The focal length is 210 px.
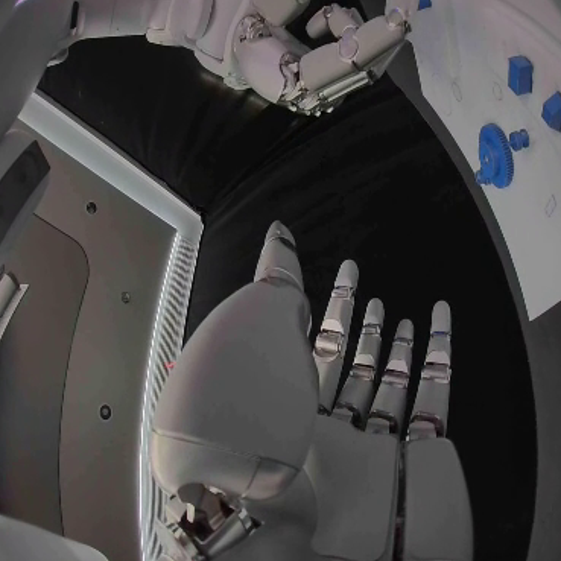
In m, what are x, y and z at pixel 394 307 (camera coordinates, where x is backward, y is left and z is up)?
(-0.564, -0.346, -0.064)

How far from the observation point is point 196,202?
163.1cm

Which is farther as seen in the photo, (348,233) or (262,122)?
(262,122)

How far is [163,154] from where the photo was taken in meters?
1.225

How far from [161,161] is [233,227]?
0.710 metres

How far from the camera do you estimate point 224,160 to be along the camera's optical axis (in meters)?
1.262

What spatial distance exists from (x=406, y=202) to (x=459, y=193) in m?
0.185

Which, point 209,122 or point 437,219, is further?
point 209,122

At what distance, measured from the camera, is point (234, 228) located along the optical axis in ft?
4.195

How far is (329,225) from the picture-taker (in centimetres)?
79.5

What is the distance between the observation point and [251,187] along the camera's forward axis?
1.257 m

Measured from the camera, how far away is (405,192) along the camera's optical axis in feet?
1.999

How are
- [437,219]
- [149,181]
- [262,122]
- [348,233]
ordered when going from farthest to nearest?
[149,181] → [262,122] → [348,233] → [437,219]

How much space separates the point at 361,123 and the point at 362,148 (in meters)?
0.125

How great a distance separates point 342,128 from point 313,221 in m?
0.410

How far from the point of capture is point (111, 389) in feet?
3.324

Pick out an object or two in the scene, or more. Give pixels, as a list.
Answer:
- blocks [520, 73]
- gear [493, 154]

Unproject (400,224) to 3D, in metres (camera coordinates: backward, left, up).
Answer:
(-0.603, -0.396, 0.153)
